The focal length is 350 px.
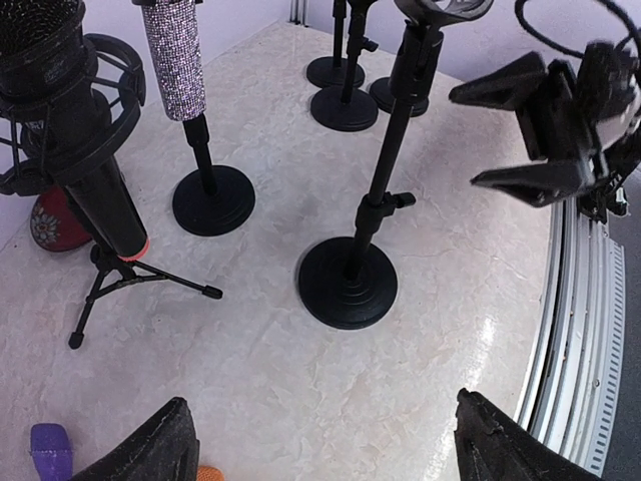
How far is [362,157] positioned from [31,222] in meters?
0.50

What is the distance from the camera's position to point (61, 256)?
0.39 m

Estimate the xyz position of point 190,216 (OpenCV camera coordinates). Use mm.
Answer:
(-163, -30, 421)

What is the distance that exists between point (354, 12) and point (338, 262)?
33.8 cm

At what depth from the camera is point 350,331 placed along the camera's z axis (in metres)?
0.37

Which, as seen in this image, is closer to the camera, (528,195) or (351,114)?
(528,195)

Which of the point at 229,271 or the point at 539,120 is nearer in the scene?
the point at 539,120

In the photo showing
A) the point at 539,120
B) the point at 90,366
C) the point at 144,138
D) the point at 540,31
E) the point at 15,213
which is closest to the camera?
the point at 539,120

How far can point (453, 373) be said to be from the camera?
354 millimetres

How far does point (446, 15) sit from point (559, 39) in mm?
698

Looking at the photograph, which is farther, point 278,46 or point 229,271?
point 278,46

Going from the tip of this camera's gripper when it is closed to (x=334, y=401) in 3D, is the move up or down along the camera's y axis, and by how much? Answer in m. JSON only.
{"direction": "down", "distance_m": 0.110}

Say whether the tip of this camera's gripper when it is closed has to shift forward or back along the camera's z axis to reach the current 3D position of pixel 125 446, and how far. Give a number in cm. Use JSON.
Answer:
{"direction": "back", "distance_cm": 3.1}

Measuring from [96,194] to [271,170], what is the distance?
1.052ft

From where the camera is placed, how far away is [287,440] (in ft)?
1.01

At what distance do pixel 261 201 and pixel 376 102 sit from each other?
0.29 meters

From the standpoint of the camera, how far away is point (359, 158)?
20.28 inches

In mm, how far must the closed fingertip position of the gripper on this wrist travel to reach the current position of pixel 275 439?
260

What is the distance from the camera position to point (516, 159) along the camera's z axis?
560 millimetres

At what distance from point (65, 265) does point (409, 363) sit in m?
0.44

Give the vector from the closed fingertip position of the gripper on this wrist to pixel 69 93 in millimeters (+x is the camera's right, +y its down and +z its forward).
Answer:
(-102, -110, 14)

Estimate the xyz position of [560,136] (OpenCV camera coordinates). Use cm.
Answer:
(16.1, -7.0, 19.4)

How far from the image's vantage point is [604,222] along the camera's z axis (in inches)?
19.52

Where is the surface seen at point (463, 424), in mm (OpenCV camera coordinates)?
(41, 53, 88)

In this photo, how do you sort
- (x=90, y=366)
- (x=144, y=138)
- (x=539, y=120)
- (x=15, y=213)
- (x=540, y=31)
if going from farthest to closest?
(x=540, y=31)
(x=144, y=138)
(x=15, y=213)
(x=90, y=366)
(x=539, y=120)

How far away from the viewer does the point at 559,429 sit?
0.32 metres

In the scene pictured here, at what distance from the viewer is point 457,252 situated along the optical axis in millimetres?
441
